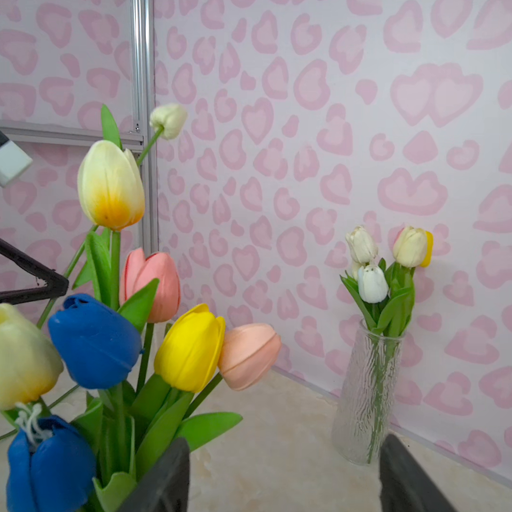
Which side of the blue tulip at (95, 339), left or right in the camera view, faces away from the leaf at (201, 427)?

left

Relative to the blue tulip at (95, 339), is the camera's pointing error a leftward one?

no

